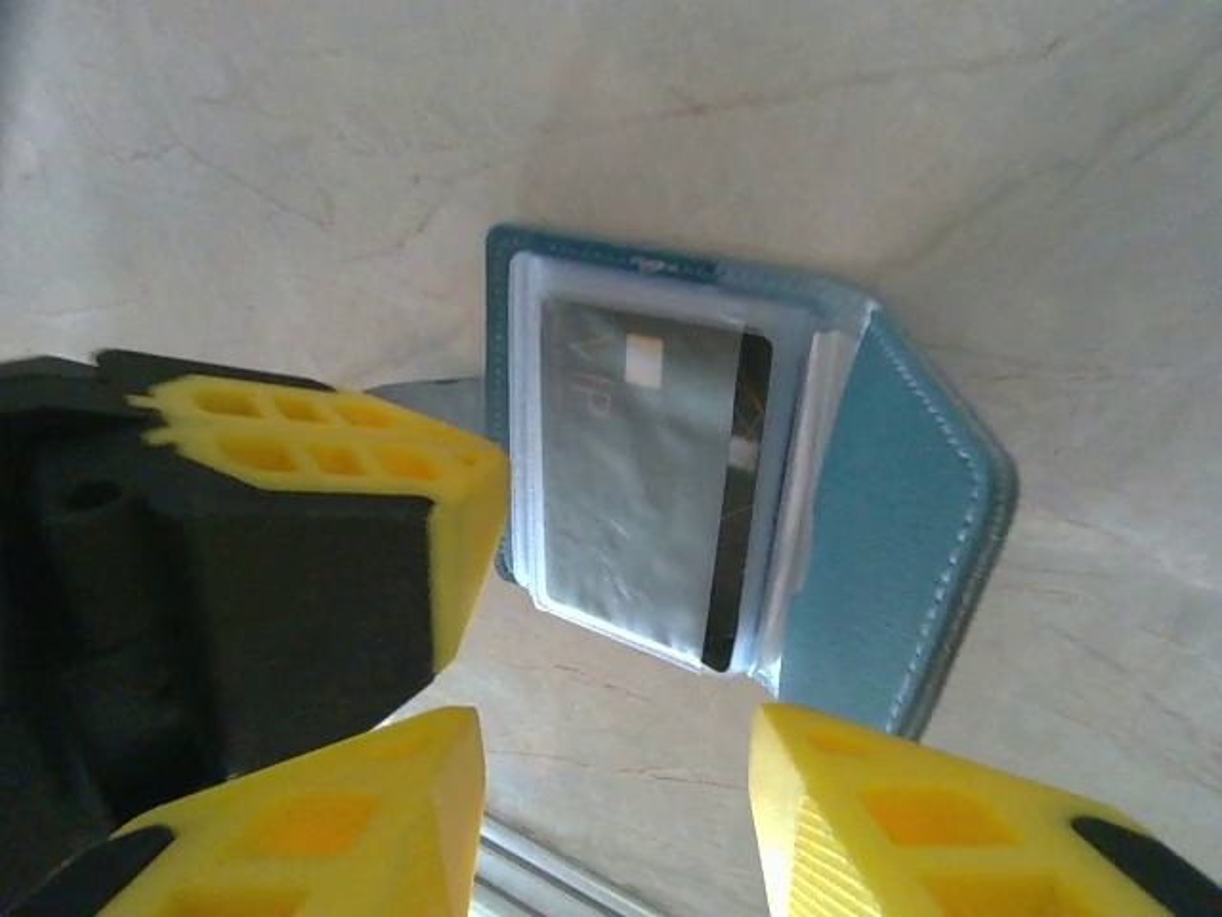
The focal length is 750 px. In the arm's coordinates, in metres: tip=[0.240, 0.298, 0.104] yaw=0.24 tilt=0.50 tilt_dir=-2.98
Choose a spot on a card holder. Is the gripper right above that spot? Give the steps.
Card holder: at (760, 495)
Spot straight below the gripper: (794, 488)
Offset right in the image ≈ -0.007 m
Offset up in the image ≈ -0.003 m
Image right, in the arm's axes = (cos(yaw), sin(yaw)) = (cos(0.24), sin(0.24)) = (0.971, 0.238)
Image up, in the arm's axes = (-sin(yaw), cos(yaw)) = (-0.238, 0.971)
Move = offset right × image right + offset up × image up = -0.007 × (0.971, 0.238) + (-0.003) × (-0.238, 0.971) = (-0.006, -0.005) m
New position = tip + move = (0.240, 0.298) + (-0.006, -0.005) = (0.234, 0.293) m
Length of the move = √((-0.006)² + (-0.005)²) = 0.008 m
Lined up (within 0.02 m)? 0.008 < 0.02, so yes
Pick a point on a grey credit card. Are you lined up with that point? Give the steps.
Grey credit card: at (642, 396)
Spot straight below the gripper: (794, 488)
Offset right in the image ≈ -0.035 m
Offset up in the image ≈ 0.015 m
Image right, in the arm's axes = (cos(yaw), sin(yaw)) = (cos(0.24), sin(0.24)) = (0.971, 0.238)
Image up, in the arm's axes = (-sin(yaw), cos(yaw)) = (-0.238, 0.971)
Move = offset right × image right + offset up × image up = -0.035 × (0.971, 0.238) + 0.015 × (-0.238, 0.971) = (-0.038, 0.006) m
New position = tip + move = (0.240, 0.298) + (-0.038, 0.006) = (0.202, 0.304) m
Length of the move = √((-0.038)² + 0.006²) = 0.038 m
Lined up (within 0.02 m)? 0.038 ≥ 0.02, so no
